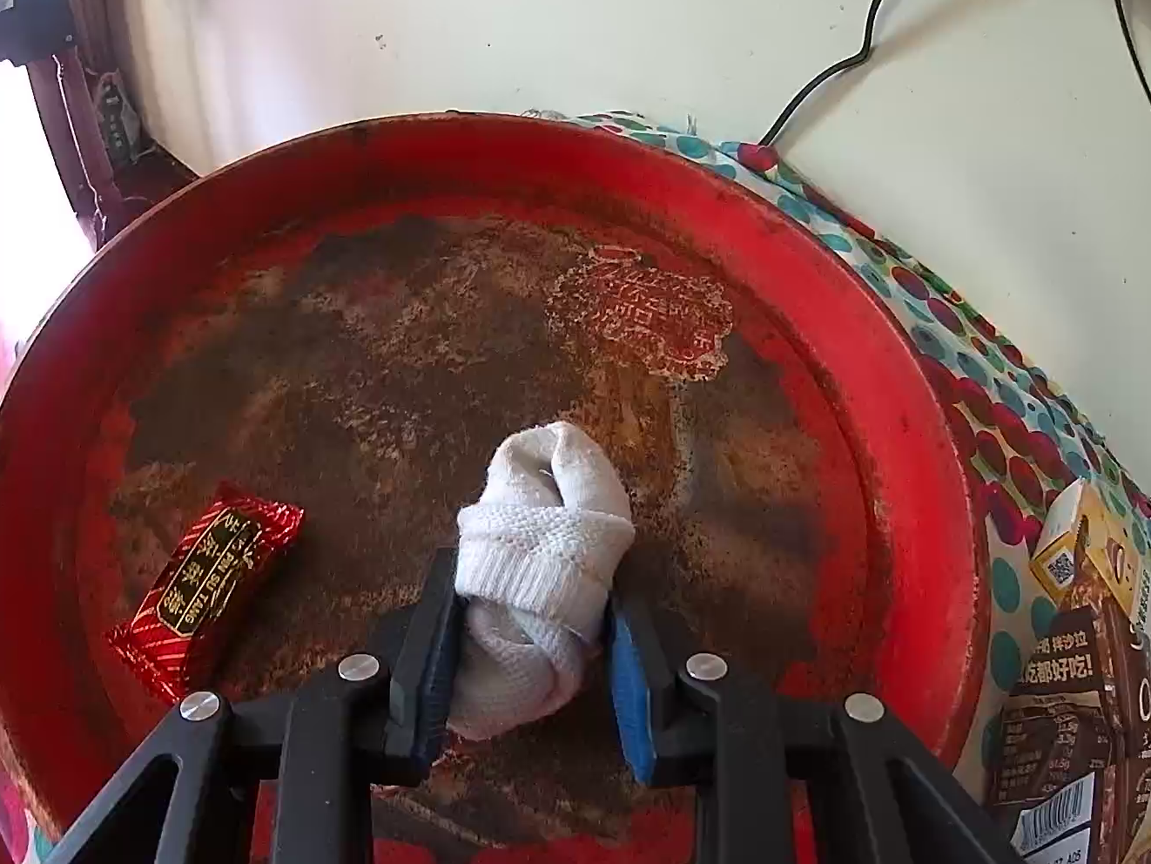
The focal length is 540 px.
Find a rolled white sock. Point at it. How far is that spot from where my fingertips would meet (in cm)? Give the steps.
Where the fingertips would meet: at (536, 577), depth ≈ 12.9 cm
Rolled white sock: at (542, 536), depth ≈ 10.4 cm
Ahead = object depth − fingertip depth = 10.4 − 12.9 = -2.5 cm
Right of the fingertips ≈ 0.1 cm
Down from the fingertips ≈ -1.6 cm
Distance = √(ahead² + right² + down²) = √((-2.5)² + 0.1² + (-1.6)²) = 3.0 cm
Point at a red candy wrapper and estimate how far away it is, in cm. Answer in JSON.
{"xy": [202, 586], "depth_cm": 10.9}
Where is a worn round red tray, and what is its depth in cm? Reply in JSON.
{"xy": [916, 396], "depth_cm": 15.7}
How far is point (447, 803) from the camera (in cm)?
10.4
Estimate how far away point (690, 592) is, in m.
0.143
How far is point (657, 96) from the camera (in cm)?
34.1
